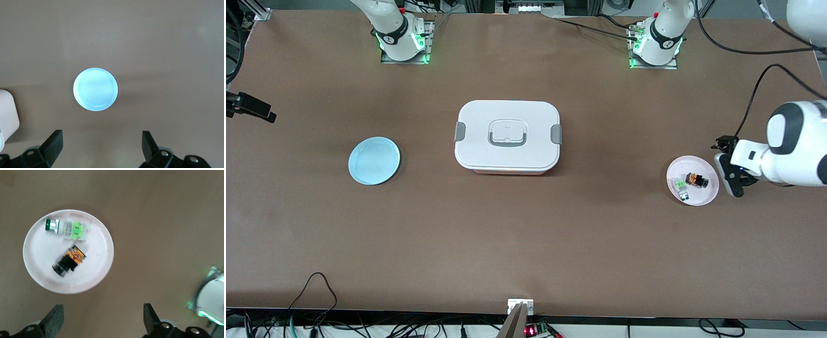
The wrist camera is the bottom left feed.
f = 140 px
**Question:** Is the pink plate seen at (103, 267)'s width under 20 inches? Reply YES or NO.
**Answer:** YES

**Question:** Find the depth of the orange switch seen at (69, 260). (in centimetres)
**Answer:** I'd estimate 27.9 centimetres.

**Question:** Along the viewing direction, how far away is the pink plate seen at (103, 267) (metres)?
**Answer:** Roughly 0.335 metres.

